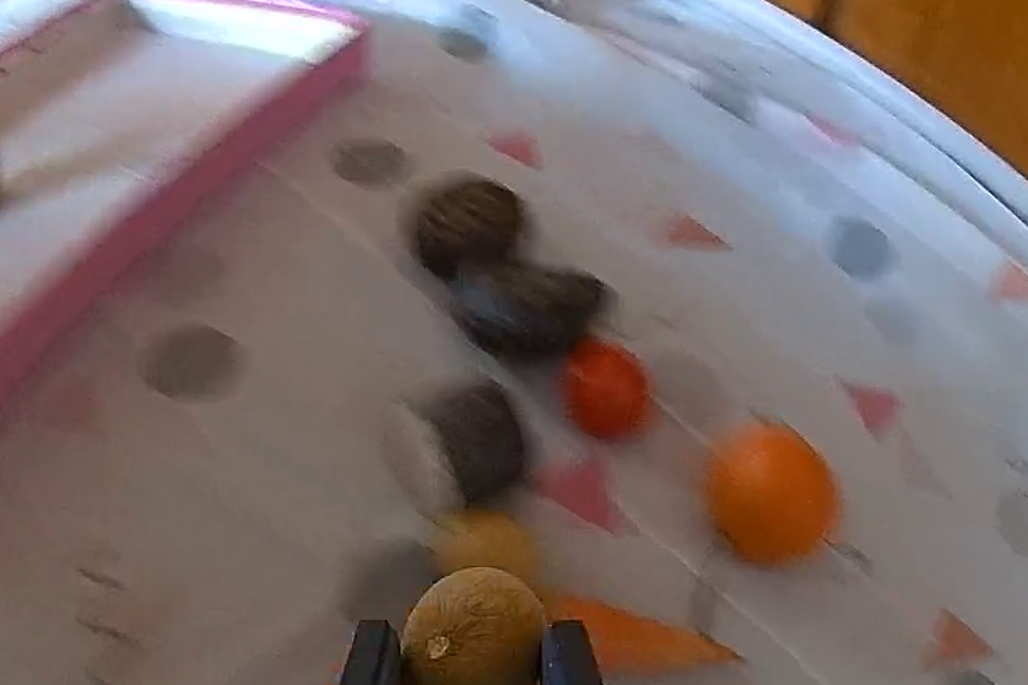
<question>To reach the tomato at (604, 384), which way would the orange fruit at (774, 495) need to slide across the image, right or left? Answer in JSON.</question>
<answer>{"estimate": "left"}</answer>
<question>For the small brown-yellow round fruit at (474, 634), the stationary target, which direction must the orange fruit at (774, 495) be moved horizontally in the image? Answer in JSON.</question>
<answer>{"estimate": "left"}</answer>
<question>With the orange fruit at (774, 495) as the reference, is the small brown-yellow round fruit at (474, 634) down or up on screen? Answer in JSON.</question>
<answer>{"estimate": "down"}</answer>
<question>If the robot picked up the small brown-yellow round fruit at (474, 634) and carried it to the tomato at (604, 384), would that object end up farther from the camera or closer to it than where it started? Answer in JSON.</question>
<answer>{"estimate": "farther"}</answer>
